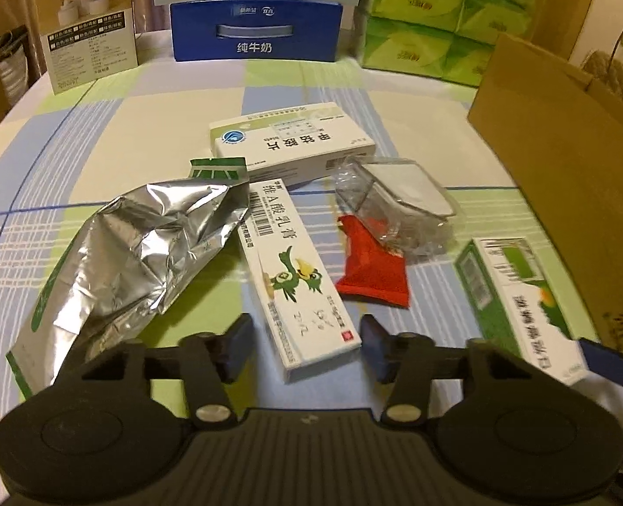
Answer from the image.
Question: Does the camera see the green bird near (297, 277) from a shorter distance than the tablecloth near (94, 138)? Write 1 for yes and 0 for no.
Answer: 1

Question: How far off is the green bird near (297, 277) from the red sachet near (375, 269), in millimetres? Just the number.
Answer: 50

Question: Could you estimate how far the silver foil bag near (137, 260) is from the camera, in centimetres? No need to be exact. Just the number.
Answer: 16

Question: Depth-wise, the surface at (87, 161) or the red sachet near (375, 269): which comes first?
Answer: red sachet near (375, 269)

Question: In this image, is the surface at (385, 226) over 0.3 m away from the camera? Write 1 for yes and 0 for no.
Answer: 0

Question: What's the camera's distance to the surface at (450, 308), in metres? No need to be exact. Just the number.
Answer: 0.19

